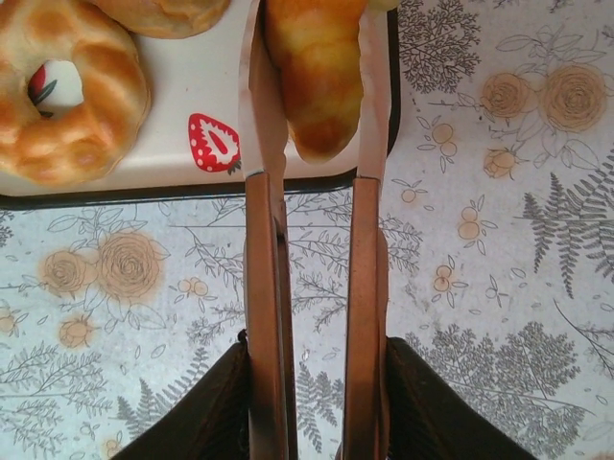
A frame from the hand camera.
Prompt: Assess if the croissant near (317, 77) is at a larger distance from the camera than the tray near (192, 105). Reply YES or NO.
Response: NO

Prompt: I need to know: is the donut near (67, 86) over 40 centimetres from the camera? Reply YES or NO.
Response: NO

Prompt: the spot at pixel (309, 288) further from lens than the spot at pixel (401, 437)
Reply YES or NO.
Response: YES

Prompt: Compute the depth of the spot at pixel (410, 155) in camera coordinates. Tell me briefly.
Response: Somewhere near 22 centimetres.

Prompt: Of the two, the spot at pixel (575, 377) and the spot at pixel (28, 152), which one is farther back? Answer in a sentence.
Response: The spot at pixel (575, 377) is further away.

Prompt: Say whether the spot at pixel (565, 368) sits closer to the lens than the spot at pixel (259, 184) does. Reply YES or NO.
Response: NO

